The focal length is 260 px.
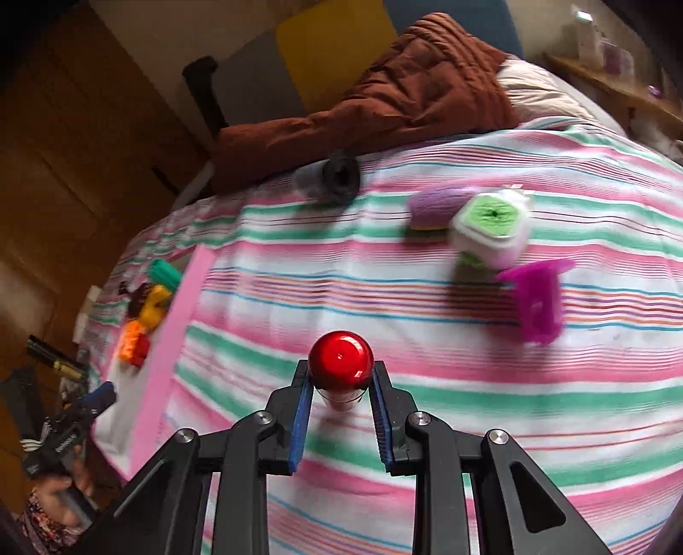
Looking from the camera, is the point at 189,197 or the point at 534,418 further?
the point at 189,197

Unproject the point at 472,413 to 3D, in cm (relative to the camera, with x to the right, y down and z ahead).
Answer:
(7.6, 6.6, 12.6)

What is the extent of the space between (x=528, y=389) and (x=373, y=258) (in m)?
0.15

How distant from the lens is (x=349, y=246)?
9.05 inches

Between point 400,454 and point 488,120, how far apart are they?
37.3 centimetres

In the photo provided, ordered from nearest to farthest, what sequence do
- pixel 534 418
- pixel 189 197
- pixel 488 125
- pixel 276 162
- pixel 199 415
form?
pixel 534 418 → pixel 199 415 → pixel 488 125 → pixel 276 162 → pixel 189 197

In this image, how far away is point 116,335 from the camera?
389mm

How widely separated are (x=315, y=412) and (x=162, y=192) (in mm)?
1409

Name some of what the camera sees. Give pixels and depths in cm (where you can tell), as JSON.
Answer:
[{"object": "round red cap", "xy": [340, 357], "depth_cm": 10.7}, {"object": "green-and-white cube", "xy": [491, 226], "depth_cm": 14.1}, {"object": "black-capped jar", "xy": [329, 179], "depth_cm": 24.1}, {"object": "tray", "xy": [171, 299]}]

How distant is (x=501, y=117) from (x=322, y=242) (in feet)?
0.99

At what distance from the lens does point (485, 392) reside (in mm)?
129

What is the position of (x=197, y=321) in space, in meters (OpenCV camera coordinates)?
(-0.158, 0.025, 0.261)

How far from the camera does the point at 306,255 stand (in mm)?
249

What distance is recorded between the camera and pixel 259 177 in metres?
0.37

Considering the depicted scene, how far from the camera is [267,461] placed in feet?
0.21

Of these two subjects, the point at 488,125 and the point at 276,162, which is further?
the point at 276,162

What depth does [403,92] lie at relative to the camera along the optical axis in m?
0.28

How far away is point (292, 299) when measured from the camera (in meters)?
0.23
